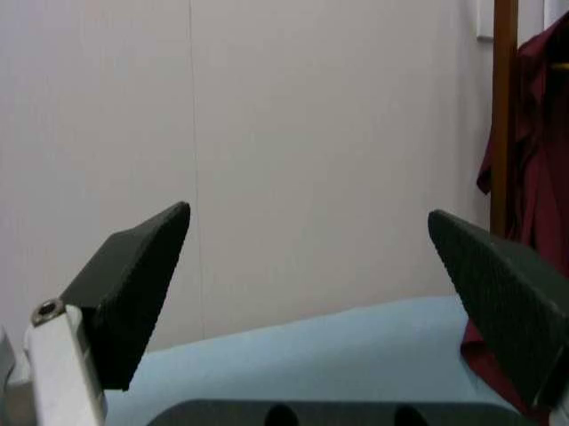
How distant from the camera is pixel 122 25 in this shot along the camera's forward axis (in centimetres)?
52.2

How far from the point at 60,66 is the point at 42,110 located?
6.6 cm

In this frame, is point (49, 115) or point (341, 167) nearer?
point (49, 115)

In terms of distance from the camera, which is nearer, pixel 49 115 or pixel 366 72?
pixel 49 115

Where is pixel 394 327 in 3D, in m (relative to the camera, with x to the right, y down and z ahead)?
(0.248, 0.185, 0.631)

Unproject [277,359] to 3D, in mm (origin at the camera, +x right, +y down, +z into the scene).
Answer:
(-7, 214, 567)

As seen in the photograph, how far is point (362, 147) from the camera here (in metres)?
0.699

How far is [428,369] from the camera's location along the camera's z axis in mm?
627

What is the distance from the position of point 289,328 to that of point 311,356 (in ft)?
0.215

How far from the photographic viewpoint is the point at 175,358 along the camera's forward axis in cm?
53.5

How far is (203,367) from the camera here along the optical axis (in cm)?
53.4

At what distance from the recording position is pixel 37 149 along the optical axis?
1.620 feet

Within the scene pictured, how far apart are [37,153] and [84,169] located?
71 millimetres

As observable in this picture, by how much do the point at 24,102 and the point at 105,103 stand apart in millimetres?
119

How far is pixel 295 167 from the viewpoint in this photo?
2.137 feet

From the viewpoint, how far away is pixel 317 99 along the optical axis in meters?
0.655

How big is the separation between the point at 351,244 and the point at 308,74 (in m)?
0.320

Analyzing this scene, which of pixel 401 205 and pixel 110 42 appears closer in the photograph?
pixel 110 42

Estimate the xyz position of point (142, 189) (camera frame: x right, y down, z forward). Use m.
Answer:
(-0.269, -0.037, 0.558)

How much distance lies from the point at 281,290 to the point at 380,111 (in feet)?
1.335

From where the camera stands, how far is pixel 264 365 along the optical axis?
55.7 cm
